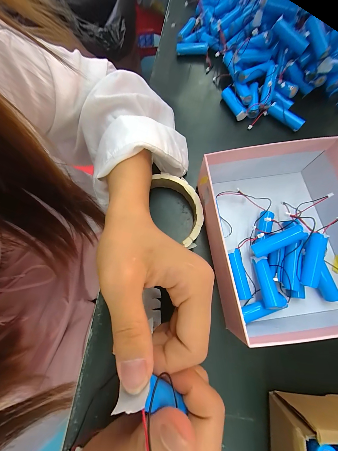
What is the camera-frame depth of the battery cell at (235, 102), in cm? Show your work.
Edges: (224, 89), (244, 119)
Real size parallel to the image plane ≈ 4.9 cm
Size in pixels = √((244 − 224)² + (119 − 89)²) = 36 px
Focal length ≈ 180 px
Depth = focal length × real size ÷ size in pixels = 180 × 4.9 ÷ 36 = 24.5 cm
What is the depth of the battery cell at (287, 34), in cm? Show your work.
Edges: (274, 24), (305, 50)
Real size parallel to the image plane ≈ 5.2 cm
Size in pixels = √((305 − 274)² + (50 − 24)²) = 40 px
Depth = focal length × real size ÷ size in pixels = 180 × 5.2 ÷ 40 = 23.4 cm
